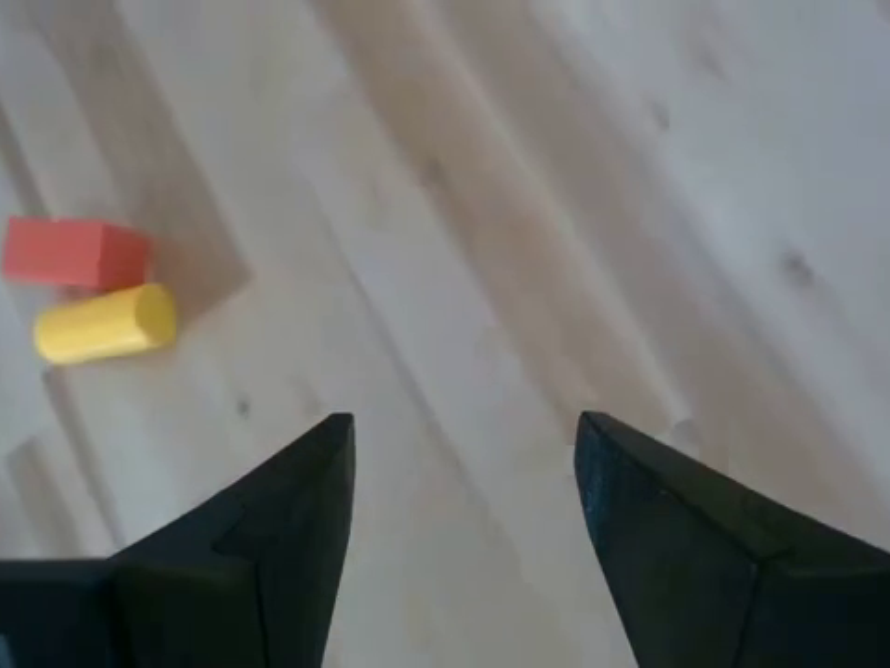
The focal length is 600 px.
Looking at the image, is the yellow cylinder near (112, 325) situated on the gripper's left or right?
left

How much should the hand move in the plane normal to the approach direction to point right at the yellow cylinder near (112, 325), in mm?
left: 149mm / down: 35mm

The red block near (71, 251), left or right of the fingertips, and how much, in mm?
left: 170mm

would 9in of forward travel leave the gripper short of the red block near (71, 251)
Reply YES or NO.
NO

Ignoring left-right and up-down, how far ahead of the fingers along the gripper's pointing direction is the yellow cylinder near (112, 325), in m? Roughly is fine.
about 0.16m

